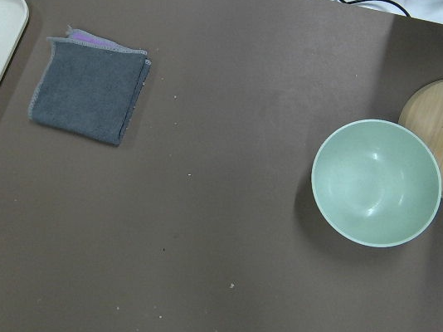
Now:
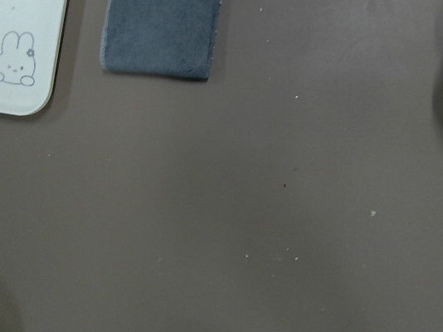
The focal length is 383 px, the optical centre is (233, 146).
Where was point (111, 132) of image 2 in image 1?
[23, 175]
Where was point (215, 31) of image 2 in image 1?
[133, 106]
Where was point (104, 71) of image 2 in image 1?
[30, 121]
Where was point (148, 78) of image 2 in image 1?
[68, 134]
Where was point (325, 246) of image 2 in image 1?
[188, 309]
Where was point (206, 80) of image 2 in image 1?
[117, 145]
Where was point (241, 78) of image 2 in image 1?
[147, 150]
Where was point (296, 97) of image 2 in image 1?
[189, 174]
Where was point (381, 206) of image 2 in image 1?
[240, 280]
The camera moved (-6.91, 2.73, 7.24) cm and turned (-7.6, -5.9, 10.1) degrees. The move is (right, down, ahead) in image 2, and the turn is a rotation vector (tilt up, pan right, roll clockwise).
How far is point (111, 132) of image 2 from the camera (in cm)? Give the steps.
Match in image 1: (23, 175)
Lens distortion: small
With the camera's turn undone = (23, 175) rotated by (7.6, 5.9, -10.1) degrees = (76, 155)
Parallax in x = 76 - 111 = -35 px
Pixels from centre = 76 - 233 = -157 px
Depth = (focal length · move right - pixels from centre · move ahead) / parallax = (383 · (-6.91) - (-157) · 7.24) / (-35) = (-2646.53 - (-1136.68)) / (-35) = -1509.85 / (-35) = 43.1 cm
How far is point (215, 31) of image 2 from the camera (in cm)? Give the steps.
Match in image 1: (133, 106)
Lens distortion: small
With the camera's turn undone = (133, 106) rotated by (7.6, 5.9, -10.1) degrees = (163, 70)
Parallax in x = 163 - 215 = -52 px
Pixels from centre = 163 - 233 = -70 px
Depth = (focal length · move right - pixels from centre · move ahead) / parallax = (383 · (-6.91) - (-70) · 7.24) / (-52) = (-2646.53 - (-506.8)) / (-52) = -2139.73 / (-52) = 41.1 cm
